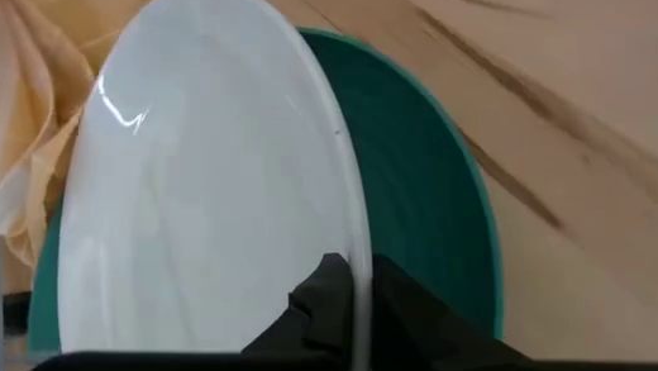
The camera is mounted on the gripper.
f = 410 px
<question>Tell me the distance between the camera and the teal plate at (428, 190).
A. 7.2 inches
B. 15.7 inches</question>
<answer>A. 7.2 inches</answer>
<question>Tell me the distance between the camera and the surface at (146, 79).
A. 7.2 inches
B. 4.3 inches</question>
<answer>A. 7.2 inches</answer>
<question>Tell me the distance between the camera and the surface at (253, 261).
A. 5.8 inches
B. 3.4 inches
C. 1.9 inches
D. 10.1 inches</question>
<answer>A. 5.8 inches</answer>
<question>Tell me the distance between the camera and the surface at (318, 247).
A. 4.9 inches
B. 3.4 inches
C. 2.3 inches
D. 7.1 inches</question>
<answer>A. 4.9 inches</answer>
<question>Tell me the distance between the camera and the surface at (486, 179).
A. 7.2 inches
B. 4.1 inches
C. 2.3 inches</question>
<answer>A. 7.2 inches</answer>
<question>Tell me the distance between the camera and the surface at (430, 56).
A. 4.1 inches
B. 2.0 inches
C. 1.0 inches
D. 8.4 inches</question>
<answer>D. 8.4 inches</answer>
<question>Which of these two is further from the camera: the surface at (423, 114), the surface at (270, 260)?
A. the surface at (270, 260)
B. the surface at (423, 114)</question>
<answer>B. the surface at (423, 114)</answer>
